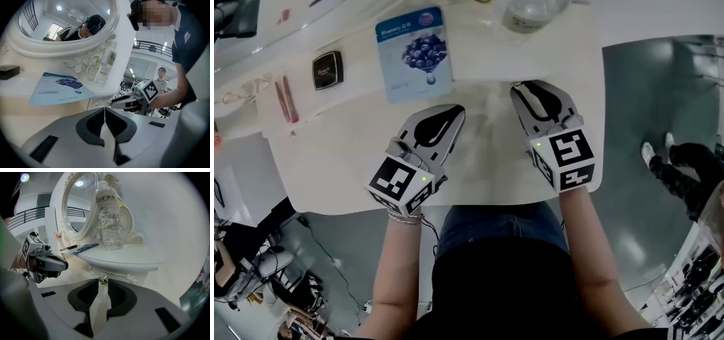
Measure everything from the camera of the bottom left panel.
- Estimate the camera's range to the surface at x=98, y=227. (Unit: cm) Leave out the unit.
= 21.1
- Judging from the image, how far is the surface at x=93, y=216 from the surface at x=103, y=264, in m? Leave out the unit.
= 0.221
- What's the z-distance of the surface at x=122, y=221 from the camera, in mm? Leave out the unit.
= 151
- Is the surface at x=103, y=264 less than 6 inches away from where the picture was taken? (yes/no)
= Yes.
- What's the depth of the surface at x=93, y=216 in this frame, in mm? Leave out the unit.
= 184
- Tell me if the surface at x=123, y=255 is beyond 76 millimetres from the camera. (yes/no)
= Yes.
